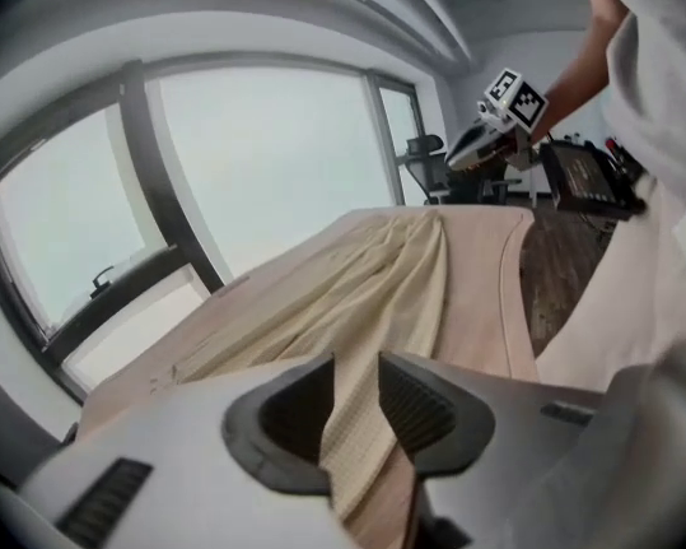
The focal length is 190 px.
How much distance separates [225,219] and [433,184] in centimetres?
140.8

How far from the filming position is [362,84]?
120.6 centimetres

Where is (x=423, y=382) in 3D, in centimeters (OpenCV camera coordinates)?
(3.2, 4.5, 6.9)

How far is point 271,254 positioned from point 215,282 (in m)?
0.361

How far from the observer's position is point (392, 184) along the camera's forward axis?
1.687 m

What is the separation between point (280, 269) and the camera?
58.8cm

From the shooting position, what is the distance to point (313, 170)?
1136 mm

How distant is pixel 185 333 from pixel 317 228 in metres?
0.983

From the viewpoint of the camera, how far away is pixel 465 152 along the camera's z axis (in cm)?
24.5

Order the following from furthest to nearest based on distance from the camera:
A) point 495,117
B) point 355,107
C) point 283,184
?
1. point 355,107
2. point 283,184
3. point 495,117

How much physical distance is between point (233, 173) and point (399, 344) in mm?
1048

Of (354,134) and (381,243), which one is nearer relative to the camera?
(381,243)

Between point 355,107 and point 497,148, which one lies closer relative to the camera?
point 497,148

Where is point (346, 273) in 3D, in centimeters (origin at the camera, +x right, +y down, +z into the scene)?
(0.8, -0.3, 41.7)

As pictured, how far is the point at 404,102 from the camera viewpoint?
161.7cm

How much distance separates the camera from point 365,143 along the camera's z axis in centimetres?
139.5

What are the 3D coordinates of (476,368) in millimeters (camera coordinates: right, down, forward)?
(155, 114, 185)

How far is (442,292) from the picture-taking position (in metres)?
0.298

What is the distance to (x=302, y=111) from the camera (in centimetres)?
96.7

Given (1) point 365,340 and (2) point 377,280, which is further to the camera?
(2) point 377,280

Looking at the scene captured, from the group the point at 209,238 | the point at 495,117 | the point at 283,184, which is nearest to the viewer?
the point at 495,117

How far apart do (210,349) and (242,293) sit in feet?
0.678

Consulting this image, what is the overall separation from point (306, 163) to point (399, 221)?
844 mm
